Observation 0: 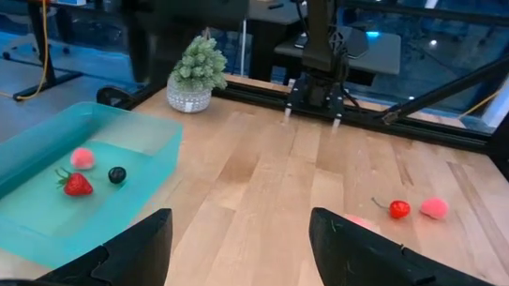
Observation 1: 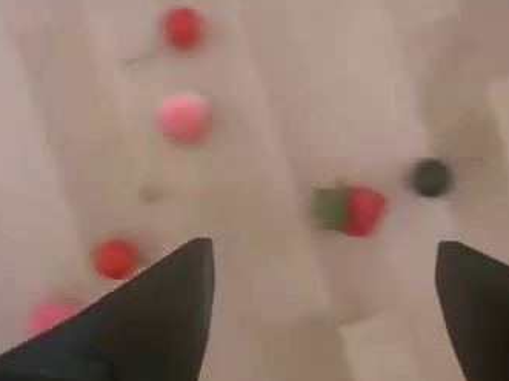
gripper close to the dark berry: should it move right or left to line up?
Right
